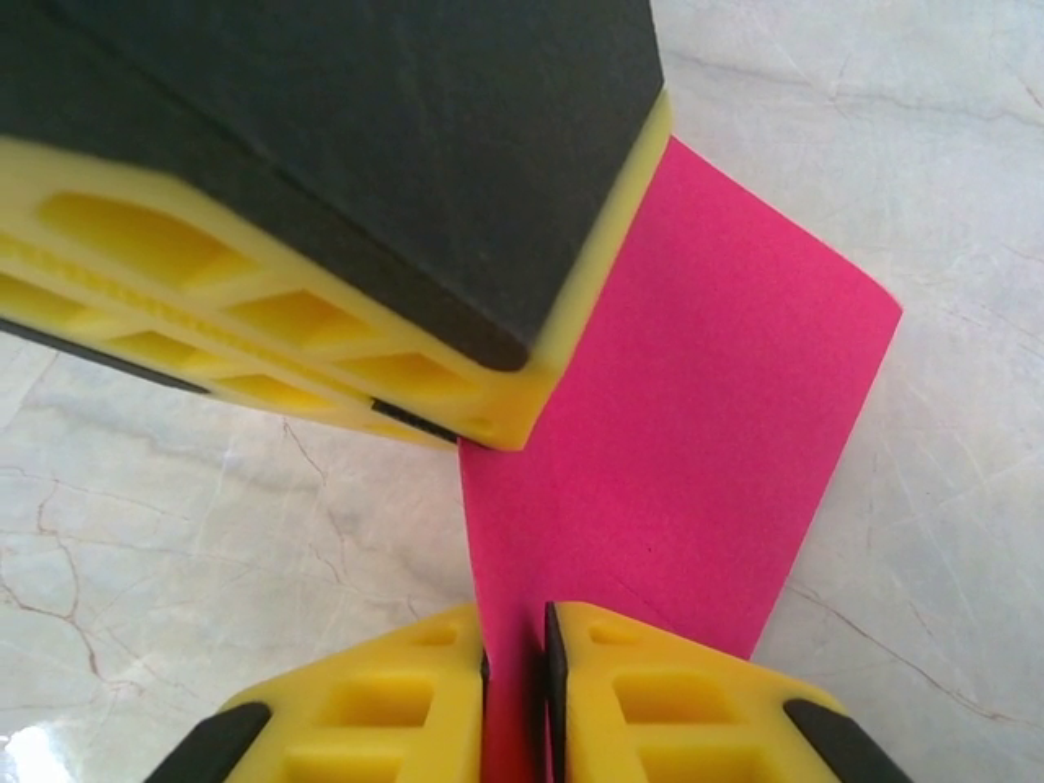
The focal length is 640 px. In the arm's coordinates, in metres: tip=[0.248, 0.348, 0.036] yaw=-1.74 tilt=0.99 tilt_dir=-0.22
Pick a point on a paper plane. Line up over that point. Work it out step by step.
Paper plane: pixel (685, 408)
Going straight down, the gripper lands at: (524, 635)
Error right in the image ≈ 0.037 m
Error up in the image ≈ 0.050 m
Image right, in the arm's axes = (cos(yaw), sin(yaw)) = (cos(-1.74), sin(-1.74)) = (-0.168, -0.986)
Image up, in the arm's axes = (-sin(yaw), cos(yaw)) = (0.986, -0.168)
Move = error right × image right + error up × image up = 0.037 × (-0.168, -0.986) + 0.050 × (0.986, -0.168) = (0.043, -0.045) m
Target = tip + move = (0.248, 0.348) + (0.043, -0.045) = (0.291, 0.303) m
Length of the move = √(0.043² + (-0.045)²) = 0.062 m
Lined up before moving (within 0.02 m)? 0.062 ≥ 0.02, so no
